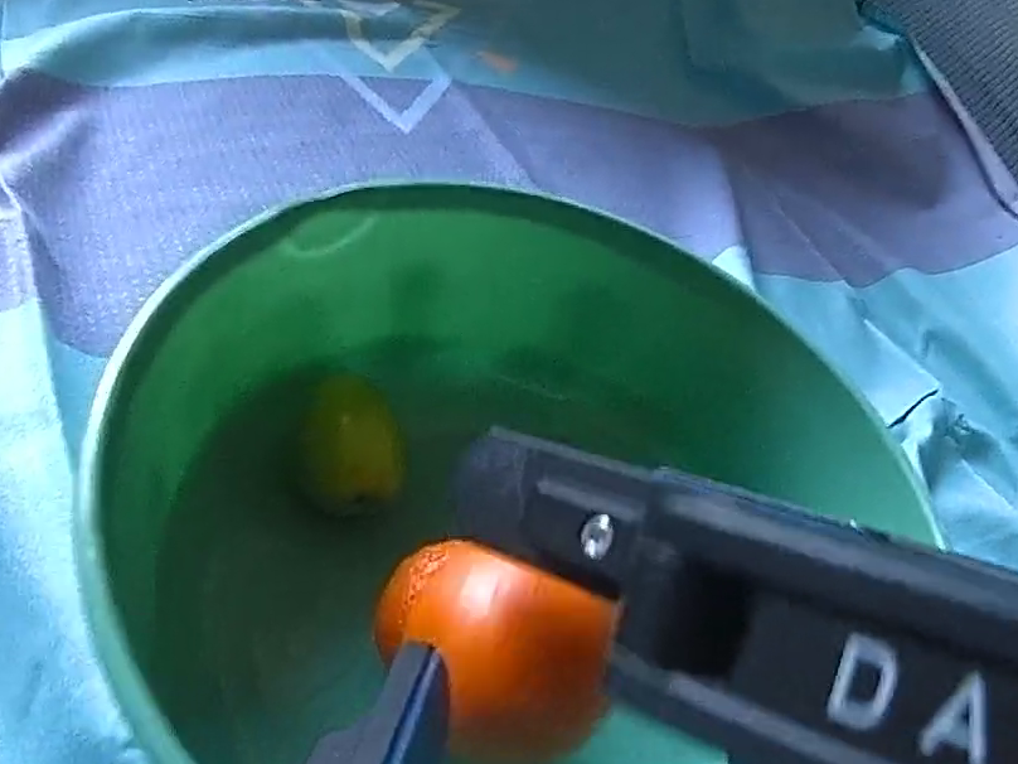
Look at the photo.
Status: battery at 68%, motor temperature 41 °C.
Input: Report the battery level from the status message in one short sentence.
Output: The battery is at 68%.
Input: Identify the one closer to the camera: the green bowl located at (188, 454) or the yellow-green fruit located at (352, 448).
Output: green bowl
Input: For a 19 millimetres opening, is the yellow-green fruit located at (352, 448) narrow enough? (Y/N)
Output: N
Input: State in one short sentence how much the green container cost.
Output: I can't tell its price from the photo.
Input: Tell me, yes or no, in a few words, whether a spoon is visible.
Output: No, there isn't one.
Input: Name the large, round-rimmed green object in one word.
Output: Bucket
